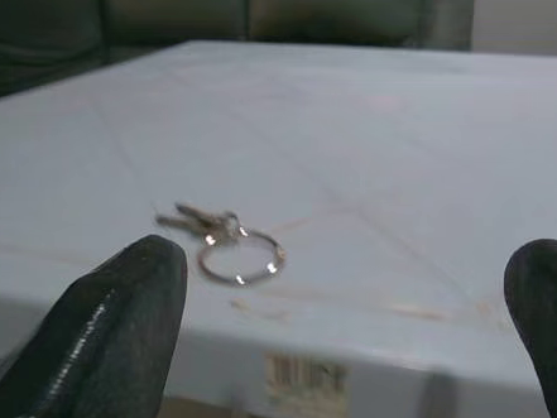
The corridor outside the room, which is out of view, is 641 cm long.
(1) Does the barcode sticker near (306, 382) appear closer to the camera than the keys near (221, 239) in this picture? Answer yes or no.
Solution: yes
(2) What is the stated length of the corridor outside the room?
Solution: 641 cm
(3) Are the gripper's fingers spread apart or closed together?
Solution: Spread apart
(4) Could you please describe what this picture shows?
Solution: A metal ring with keys attached lies on a pale, marked surface between two dark gripper fingers, with a barcode-like label on the surface's front edge.
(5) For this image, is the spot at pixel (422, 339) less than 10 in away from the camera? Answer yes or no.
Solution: yes
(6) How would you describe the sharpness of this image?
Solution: Somewhat blurry
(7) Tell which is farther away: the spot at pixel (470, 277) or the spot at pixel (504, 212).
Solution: the spot at pixel (504, 212)
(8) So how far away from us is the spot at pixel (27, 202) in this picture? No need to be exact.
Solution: approx. 12 in
